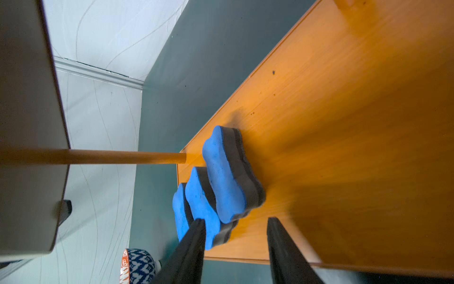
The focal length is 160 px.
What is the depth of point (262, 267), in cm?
12.7
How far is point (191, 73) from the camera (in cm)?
28.5
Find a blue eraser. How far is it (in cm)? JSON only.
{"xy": [238, 190], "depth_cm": 11.5}
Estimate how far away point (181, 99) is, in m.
0.308
